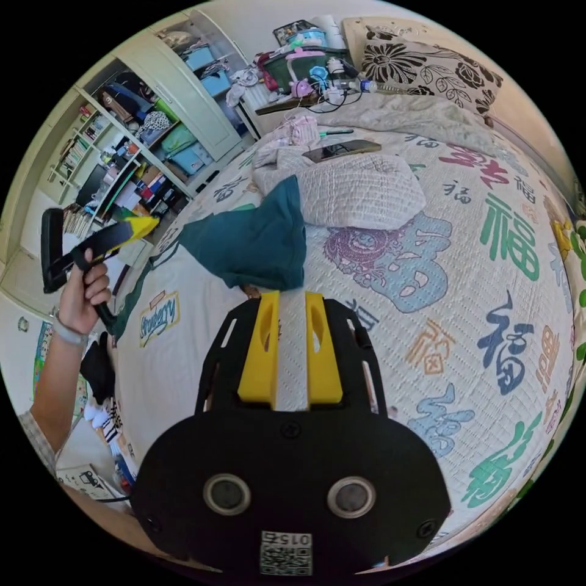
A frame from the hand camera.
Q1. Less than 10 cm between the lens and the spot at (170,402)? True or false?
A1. false

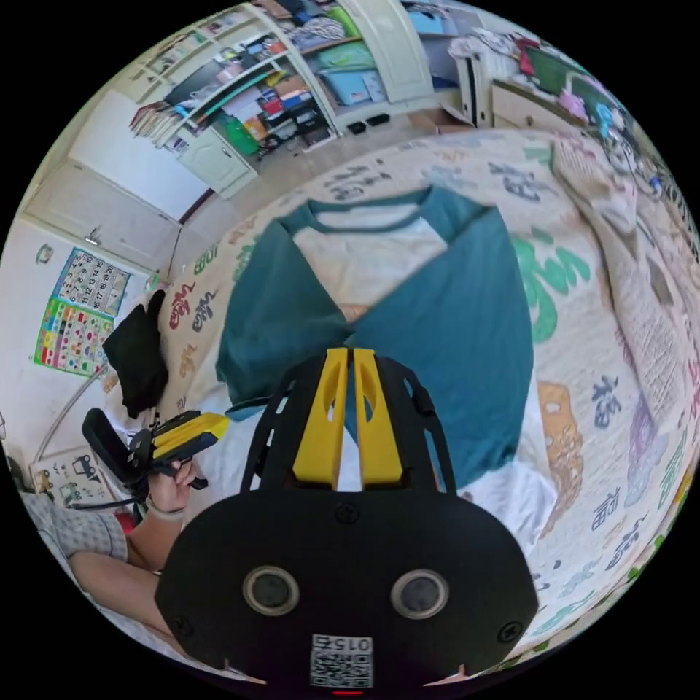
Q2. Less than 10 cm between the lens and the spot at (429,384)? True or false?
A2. false

